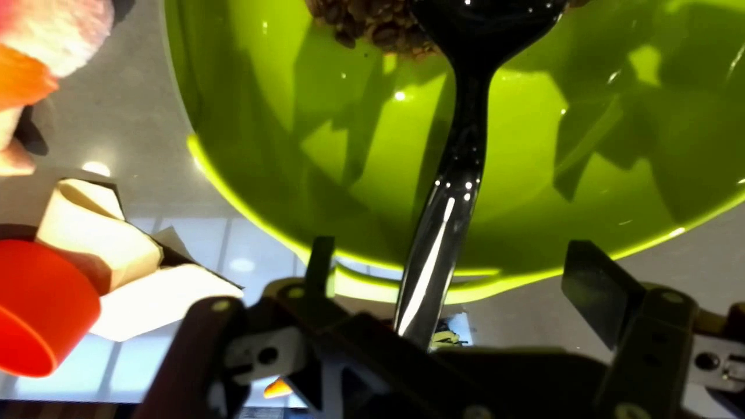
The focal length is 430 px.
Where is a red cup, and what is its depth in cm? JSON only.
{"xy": [41, 302], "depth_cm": 25.8}
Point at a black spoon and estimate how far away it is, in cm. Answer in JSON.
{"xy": [469, 116], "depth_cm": 14.4}
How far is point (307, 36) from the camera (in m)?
0.18
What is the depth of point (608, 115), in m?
0.19
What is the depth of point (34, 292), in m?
0.26
